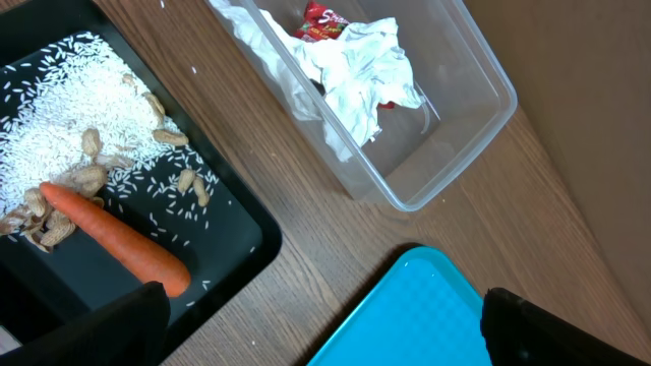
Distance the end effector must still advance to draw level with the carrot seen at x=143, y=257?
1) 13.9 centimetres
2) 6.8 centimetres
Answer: 1
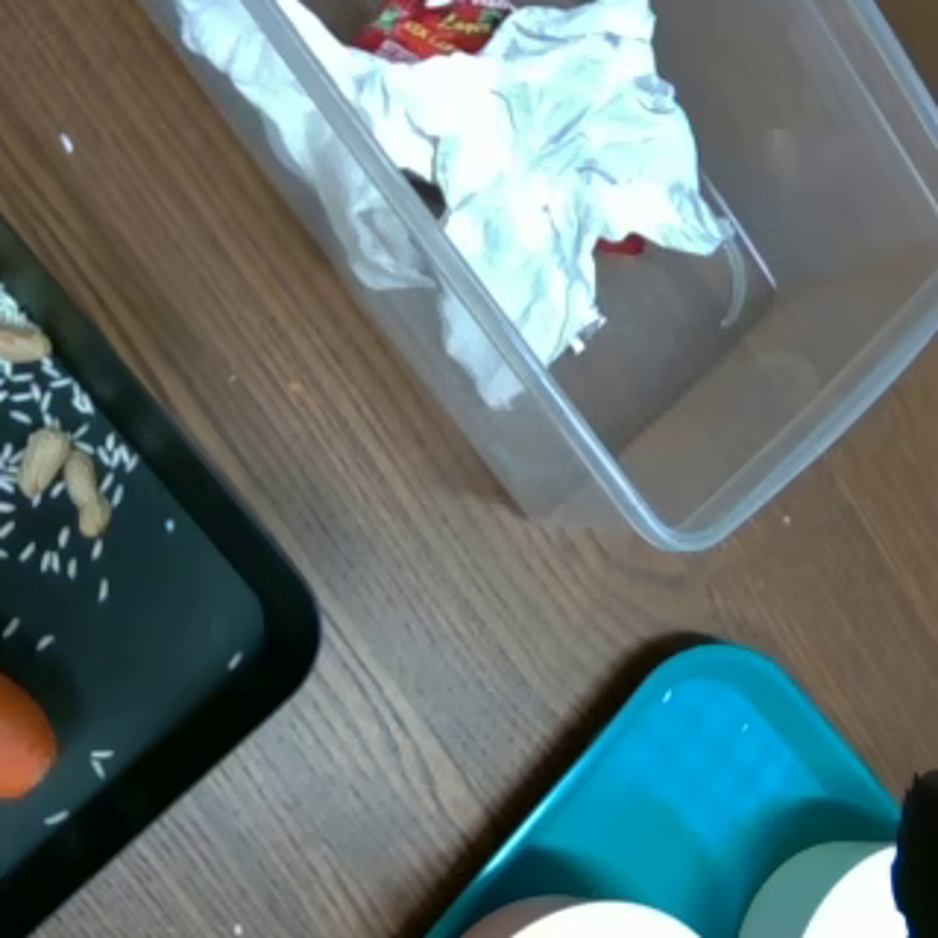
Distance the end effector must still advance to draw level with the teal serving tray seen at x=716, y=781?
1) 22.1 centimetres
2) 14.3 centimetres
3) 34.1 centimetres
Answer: 1
